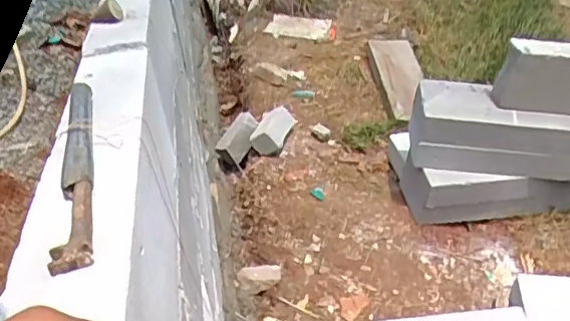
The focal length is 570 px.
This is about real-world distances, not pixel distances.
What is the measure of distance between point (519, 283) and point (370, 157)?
80.7 centimetres

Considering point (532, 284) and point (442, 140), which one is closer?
point (532, 284)

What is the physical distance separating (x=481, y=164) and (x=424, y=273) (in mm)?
367

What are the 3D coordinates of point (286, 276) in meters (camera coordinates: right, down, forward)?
(0.005, 0.352, 1.742)

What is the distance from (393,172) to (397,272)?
1.508 ft

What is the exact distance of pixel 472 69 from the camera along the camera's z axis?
2.80m

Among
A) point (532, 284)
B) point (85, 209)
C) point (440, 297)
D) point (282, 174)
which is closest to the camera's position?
point (85, 209)

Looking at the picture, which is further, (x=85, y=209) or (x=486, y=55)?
(x=486, y=55)

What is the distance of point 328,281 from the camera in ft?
5.61

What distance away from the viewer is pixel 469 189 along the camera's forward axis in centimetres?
174.1

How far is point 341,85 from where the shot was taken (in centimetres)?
256.6

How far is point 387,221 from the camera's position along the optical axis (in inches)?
72.44

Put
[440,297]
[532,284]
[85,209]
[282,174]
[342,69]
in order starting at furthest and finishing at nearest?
[342,69], [282,174], [440,297], [532,284], [85,209]

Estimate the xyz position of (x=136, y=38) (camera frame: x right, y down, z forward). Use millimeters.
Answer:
(-232, -191, 899)

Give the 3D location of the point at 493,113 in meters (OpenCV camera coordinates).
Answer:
(0.608, -0.136, 1.671)

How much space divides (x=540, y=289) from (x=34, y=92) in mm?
1897

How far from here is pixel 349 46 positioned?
2.87m

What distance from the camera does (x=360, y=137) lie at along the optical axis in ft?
7.03

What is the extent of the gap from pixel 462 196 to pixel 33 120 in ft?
5.00

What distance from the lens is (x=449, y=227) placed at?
5.990 feet

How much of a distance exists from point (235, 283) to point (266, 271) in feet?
0.33

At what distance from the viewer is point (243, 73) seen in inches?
115.14

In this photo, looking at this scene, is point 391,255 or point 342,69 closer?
point 391,255
